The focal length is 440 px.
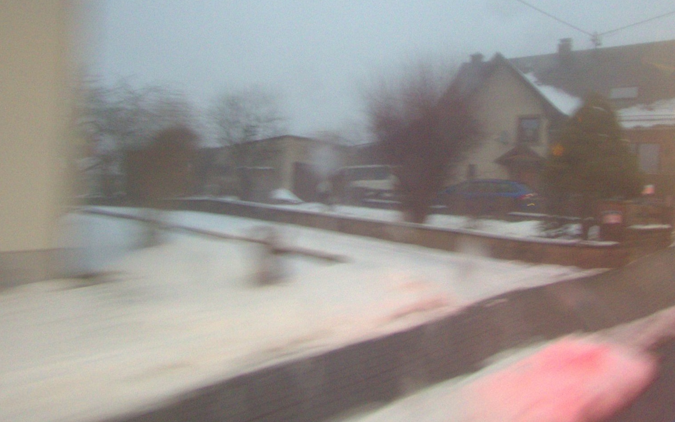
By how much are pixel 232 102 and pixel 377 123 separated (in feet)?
16.1

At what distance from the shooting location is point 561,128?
30.3ft

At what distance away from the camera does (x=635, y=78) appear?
2082cm

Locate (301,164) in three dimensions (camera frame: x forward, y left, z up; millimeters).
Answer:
(24138, 1968, 2473)

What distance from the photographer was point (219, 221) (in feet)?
35.0

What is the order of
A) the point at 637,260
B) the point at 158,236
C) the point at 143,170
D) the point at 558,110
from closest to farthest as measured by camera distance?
the point at 143,170 < the point at 158,236 < the point at 637,260 < the point at 558,110

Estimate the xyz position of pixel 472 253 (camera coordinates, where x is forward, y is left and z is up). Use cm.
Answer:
(810, -246, -75)

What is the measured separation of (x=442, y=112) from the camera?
9012 mm

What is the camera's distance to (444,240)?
8518 mm

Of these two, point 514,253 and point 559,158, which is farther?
point 559,158

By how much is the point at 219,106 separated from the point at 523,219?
1003 cm

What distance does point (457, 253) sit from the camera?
26.4 feet

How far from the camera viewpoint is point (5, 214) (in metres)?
4.64

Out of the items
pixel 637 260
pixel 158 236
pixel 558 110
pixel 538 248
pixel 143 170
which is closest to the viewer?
pixel 143 170

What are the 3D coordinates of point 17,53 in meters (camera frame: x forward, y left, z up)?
(4.54, 3.29, 1.57)

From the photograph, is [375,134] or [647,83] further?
[647,83]

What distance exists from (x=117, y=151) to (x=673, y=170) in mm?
19667

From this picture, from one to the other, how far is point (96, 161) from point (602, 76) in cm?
2378

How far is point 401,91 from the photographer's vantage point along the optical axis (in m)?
9.15

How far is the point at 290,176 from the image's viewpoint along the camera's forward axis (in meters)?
23.4

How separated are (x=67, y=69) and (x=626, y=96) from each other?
73.8 ft

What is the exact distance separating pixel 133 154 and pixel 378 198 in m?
12.3

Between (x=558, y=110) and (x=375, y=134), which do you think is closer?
(x=375, y=134)
